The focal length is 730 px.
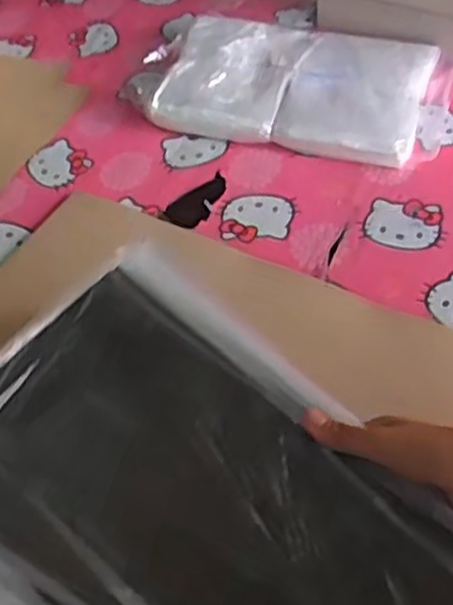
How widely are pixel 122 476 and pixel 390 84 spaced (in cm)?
61.5

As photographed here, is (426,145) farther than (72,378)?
Yes

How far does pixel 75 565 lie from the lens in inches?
18.49

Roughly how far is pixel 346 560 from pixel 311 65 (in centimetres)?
65.7

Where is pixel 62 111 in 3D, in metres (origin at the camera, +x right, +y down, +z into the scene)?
(-0.222, -0.259, 0.973)

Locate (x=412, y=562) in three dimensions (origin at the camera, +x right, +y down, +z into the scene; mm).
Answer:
(118, 165, 484)

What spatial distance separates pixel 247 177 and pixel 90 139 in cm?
21.6

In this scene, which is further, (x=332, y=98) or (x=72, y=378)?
(x=332, y=98)

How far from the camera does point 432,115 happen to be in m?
0.92

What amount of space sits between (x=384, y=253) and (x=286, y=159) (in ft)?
0.60

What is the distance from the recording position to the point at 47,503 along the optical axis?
48.9 cm

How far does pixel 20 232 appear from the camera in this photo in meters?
0.84

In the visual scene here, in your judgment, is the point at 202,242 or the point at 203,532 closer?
the point at 203,532

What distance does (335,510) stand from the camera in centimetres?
50.4

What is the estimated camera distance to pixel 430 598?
47.3 cm

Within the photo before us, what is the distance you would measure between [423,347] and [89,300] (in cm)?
32.2

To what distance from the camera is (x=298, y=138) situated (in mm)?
876

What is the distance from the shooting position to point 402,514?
1.646 ft

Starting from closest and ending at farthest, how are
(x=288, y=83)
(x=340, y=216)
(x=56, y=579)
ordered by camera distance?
(x=56, y=579) → (x=340, y=216) → (x=288, y=83)

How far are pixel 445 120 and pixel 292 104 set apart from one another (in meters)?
0.19

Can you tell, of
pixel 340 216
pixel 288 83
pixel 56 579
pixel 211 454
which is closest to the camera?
pixel 56 579

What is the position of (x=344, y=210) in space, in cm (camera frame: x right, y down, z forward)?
(13.4, -10.6, 83.4)

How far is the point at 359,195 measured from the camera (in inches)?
33.27
